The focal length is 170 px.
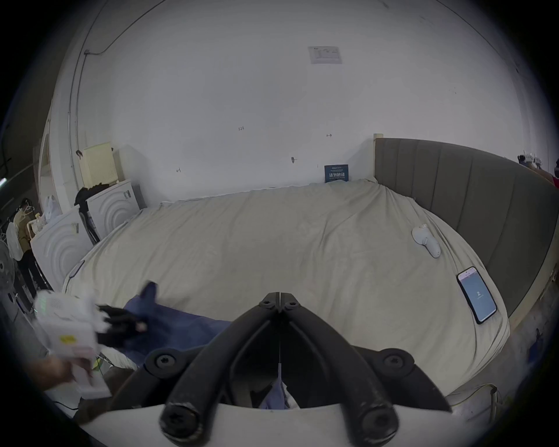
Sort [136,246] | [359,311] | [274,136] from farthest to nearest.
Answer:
[274,136]
[136,246]
[359,311]

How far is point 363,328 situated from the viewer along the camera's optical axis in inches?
9.43

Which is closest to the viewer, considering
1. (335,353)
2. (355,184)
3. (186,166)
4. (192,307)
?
(335,353)

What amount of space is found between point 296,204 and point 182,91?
131.4 centimetres

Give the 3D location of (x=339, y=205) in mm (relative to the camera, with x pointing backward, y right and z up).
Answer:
(-670, 255, 76)

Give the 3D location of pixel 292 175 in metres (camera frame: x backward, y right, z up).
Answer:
(-1.175, 0.097, 0.355)

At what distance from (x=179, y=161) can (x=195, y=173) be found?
202mm

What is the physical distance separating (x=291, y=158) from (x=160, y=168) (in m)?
1.205

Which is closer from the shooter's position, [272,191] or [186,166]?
[272,191]

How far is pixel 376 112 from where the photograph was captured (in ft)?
2.847

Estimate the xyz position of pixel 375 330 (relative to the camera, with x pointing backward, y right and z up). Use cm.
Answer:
(-22.9, 17.5, -19.5)

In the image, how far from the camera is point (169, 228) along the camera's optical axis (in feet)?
2.380

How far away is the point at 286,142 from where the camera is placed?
41.99 inches

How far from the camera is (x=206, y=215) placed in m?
0.817

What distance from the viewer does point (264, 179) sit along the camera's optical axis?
1213 mm

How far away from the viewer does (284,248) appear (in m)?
0.480

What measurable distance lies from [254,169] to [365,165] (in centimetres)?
82.2

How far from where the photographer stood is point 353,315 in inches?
10.53

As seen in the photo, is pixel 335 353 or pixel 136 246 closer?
pixel 335 353

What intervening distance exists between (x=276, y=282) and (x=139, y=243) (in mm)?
724

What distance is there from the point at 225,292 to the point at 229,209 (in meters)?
0.563

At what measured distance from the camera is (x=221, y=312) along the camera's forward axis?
1.020 feet

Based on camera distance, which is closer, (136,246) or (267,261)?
(267,261)
